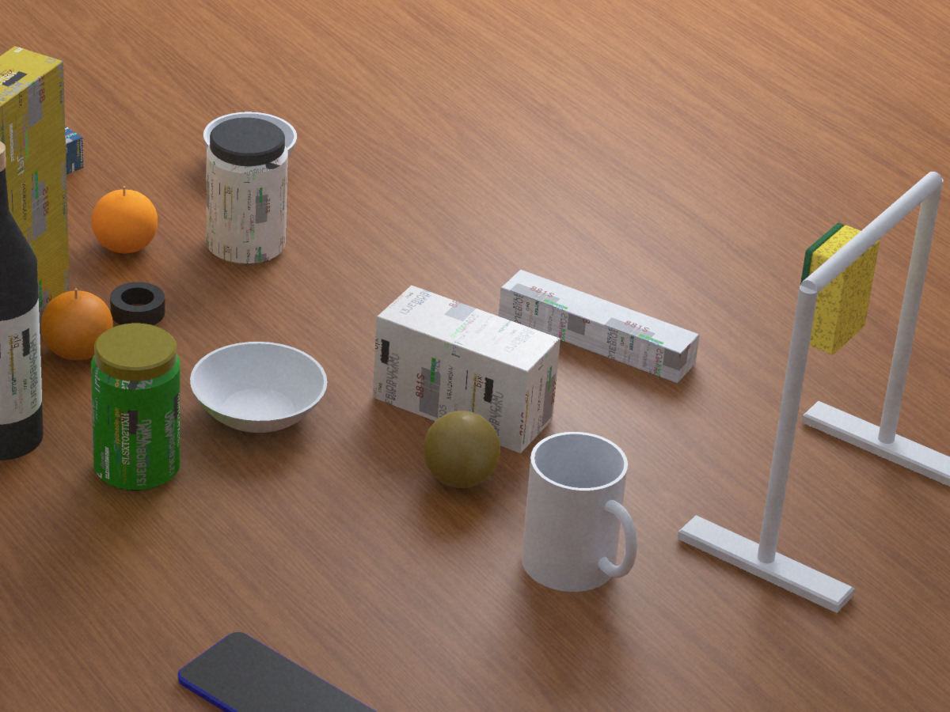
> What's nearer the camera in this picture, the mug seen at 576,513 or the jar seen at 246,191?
mug
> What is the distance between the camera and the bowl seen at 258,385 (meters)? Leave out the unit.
2.51
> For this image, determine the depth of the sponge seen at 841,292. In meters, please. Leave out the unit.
2.24
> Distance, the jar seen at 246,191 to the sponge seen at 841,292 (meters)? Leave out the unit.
0.67
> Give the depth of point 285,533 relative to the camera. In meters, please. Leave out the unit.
2.34
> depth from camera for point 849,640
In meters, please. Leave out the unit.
2.27
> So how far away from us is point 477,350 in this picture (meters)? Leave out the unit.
2.42
